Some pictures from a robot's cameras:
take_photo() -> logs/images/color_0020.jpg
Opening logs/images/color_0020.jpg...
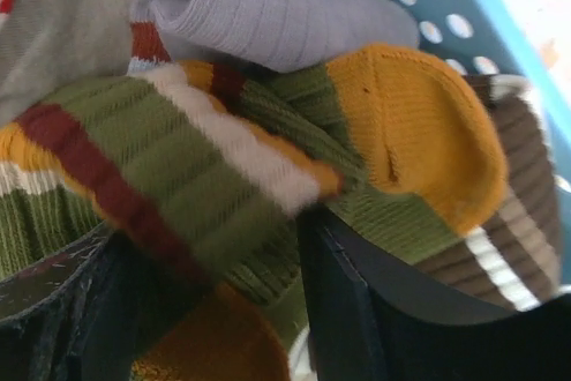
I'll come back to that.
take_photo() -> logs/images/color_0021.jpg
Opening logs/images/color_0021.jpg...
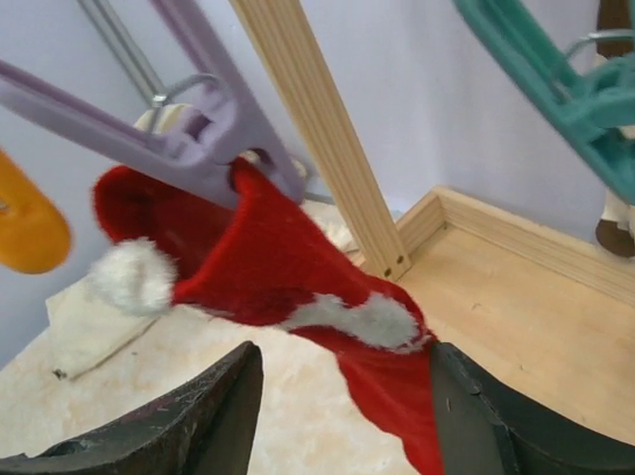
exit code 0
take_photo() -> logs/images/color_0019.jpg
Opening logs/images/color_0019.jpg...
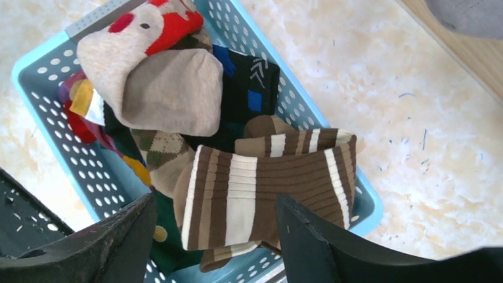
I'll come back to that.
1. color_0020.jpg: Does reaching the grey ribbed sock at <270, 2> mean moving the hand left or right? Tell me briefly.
It's right for the grey ribbed sock at <270, 2>.
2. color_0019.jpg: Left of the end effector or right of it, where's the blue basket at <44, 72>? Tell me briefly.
For the blue basket at <44, 72>, it's left.
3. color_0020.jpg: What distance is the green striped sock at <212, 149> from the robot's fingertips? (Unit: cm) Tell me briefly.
The green striped sock at <212, 149> is 4.4 centimeters away.
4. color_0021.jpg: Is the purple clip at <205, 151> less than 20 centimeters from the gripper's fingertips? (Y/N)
Y
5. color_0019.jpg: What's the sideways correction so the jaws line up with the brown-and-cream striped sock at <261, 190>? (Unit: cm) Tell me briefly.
Approximately 3.4 centimeters to the right.
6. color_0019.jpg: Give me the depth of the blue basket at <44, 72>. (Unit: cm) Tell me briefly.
The camera is 26.8 centimeters from the blue basket at <44, 72>.
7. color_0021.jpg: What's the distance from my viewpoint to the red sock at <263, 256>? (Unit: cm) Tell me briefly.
The camera is 10.8 centimeters from the red sock at <263, 256>.
